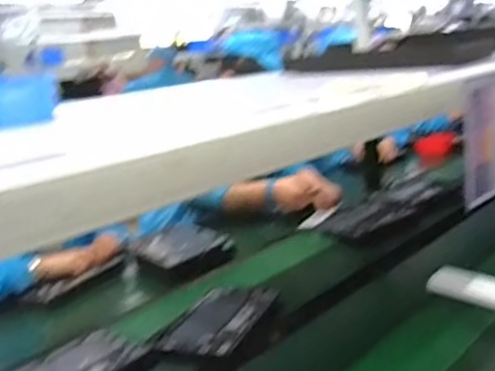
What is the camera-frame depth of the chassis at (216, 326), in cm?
116.2
